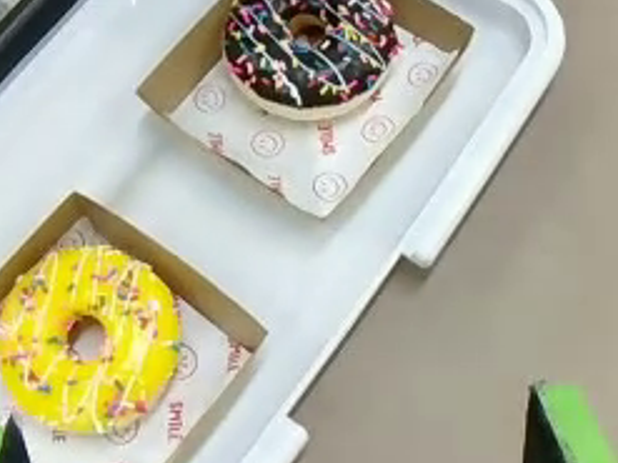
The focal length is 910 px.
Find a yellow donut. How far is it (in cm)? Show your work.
Pixel: (66, 391)
Edge pixels: (86, 249), (86, 431)
Span in pixels = 431 - 249 = 182 px
Real span ~ 8.9 cm
Distance = focal length * real span / span in pixels = 910 * 8.9 / 182 = 44.5 cm
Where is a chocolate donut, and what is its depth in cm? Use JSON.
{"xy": [311, 36], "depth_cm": 50.7}
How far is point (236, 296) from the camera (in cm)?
45.7
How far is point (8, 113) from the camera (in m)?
0.520
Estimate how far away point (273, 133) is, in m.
0.489
